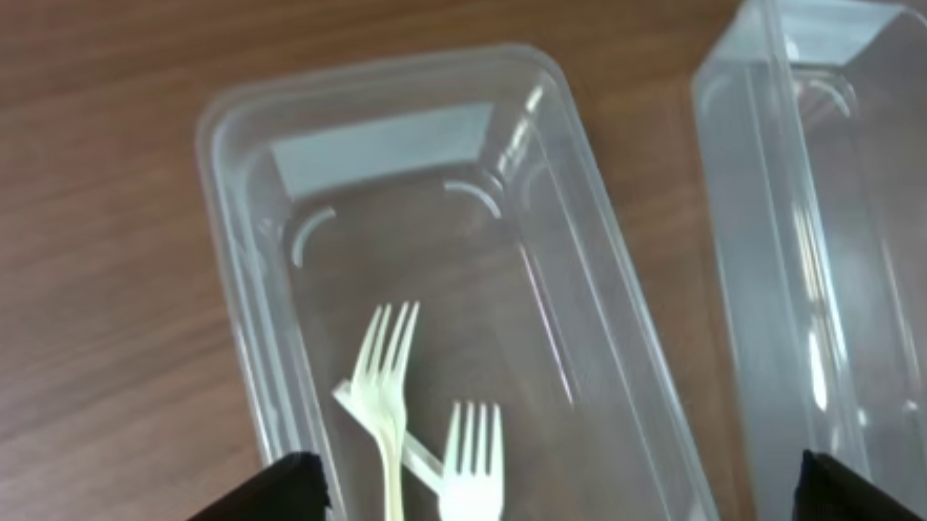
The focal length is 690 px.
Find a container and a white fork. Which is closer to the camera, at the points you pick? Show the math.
Container: at (860, 103), depth ≈ 41.7 cm
White fork: at (471, 475), depth ≈ 30.9 cm
Compare the depths: 30.9 < 41.7
Closer to the camera: white fork
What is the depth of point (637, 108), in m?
0.382
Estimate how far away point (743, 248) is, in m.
0.375
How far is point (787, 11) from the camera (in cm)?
35.1
